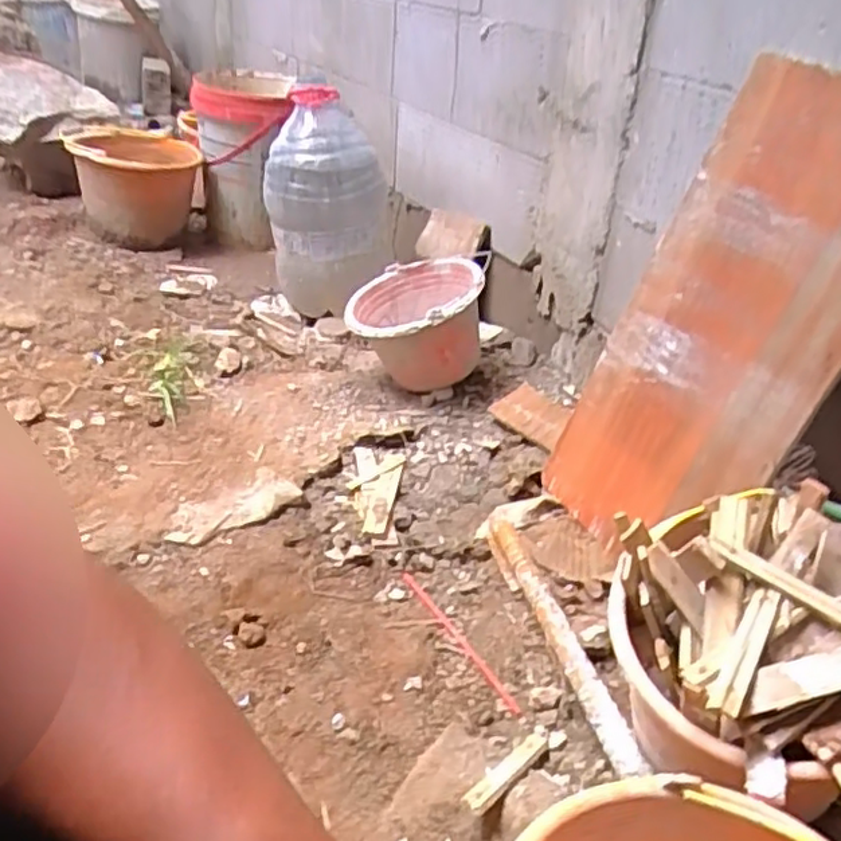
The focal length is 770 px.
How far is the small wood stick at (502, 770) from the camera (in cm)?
79.9
